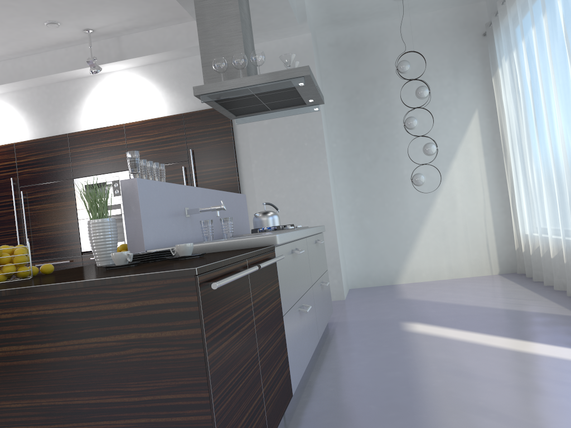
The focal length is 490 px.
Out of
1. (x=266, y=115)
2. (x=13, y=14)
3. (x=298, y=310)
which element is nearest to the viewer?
(x=298, y=310)

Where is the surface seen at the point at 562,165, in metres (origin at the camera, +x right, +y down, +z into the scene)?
(2.43, -0.42, 4.33)

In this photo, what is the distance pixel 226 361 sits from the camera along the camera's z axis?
1.59 metres

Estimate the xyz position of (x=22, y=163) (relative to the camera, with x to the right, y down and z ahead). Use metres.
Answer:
(-3.49, -0.68, 6.56)

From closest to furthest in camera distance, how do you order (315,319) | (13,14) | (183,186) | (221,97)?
1. (183,186)
2. (315,319)
3. (221,97)
4. (13,14)

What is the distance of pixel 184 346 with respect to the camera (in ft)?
4.75

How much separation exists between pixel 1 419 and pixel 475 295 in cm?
452

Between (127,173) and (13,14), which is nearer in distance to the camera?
(13,14)

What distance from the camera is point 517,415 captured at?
2153mm

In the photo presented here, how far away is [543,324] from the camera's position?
3608mm

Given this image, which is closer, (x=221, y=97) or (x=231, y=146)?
(x=221, y=97)

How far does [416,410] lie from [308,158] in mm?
3923

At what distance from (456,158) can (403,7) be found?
203 cm

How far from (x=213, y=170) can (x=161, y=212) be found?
321cm

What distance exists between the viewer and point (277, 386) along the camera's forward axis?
2211 millimetres

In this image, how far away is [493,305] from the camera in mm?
4471

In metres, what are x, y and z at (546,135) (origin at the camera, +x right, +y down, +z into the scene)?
(2.46, -0.74, 4.66)

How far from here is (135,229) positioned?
104 inches

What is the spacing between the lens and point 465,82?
6399 millimetres

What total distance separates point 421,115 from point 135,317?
18.8ft

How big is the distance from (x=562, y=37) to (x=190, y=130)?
4044mm

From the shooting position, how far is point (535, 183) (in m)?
5.03

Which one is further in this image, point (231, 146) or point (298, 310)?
point (231, 146)
